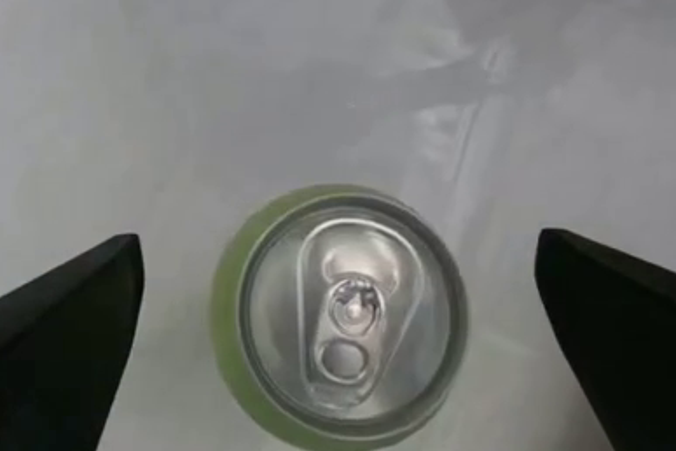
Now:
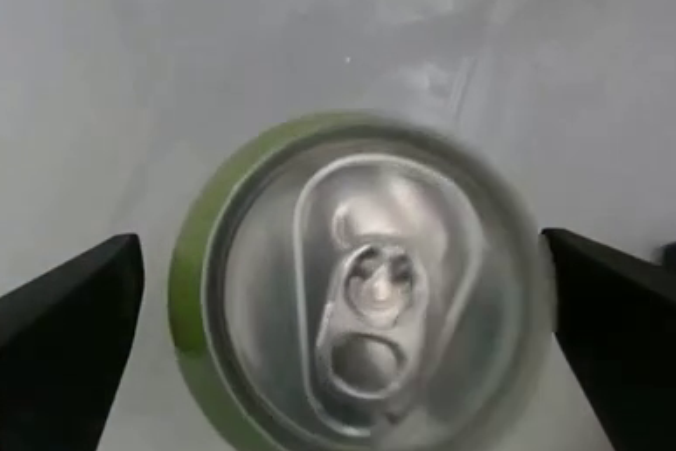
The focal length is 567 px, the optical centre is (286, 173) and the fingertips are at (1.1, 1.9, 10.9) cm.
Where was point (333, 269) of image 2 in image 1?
[322, 296]
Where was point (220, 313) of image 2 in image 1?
[248, 325]
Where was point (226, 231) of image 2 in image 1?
[251, 268]
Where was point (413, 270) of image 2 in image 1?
[376, 298]
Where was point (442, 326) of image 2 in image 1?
[395, 337]
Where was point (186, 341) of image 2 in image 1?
[223, 345]
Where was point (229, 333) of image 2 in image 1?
[253, 338]
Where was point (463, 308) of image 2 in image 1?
[409, 326]
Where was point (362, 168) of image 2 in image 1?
[346, 227]
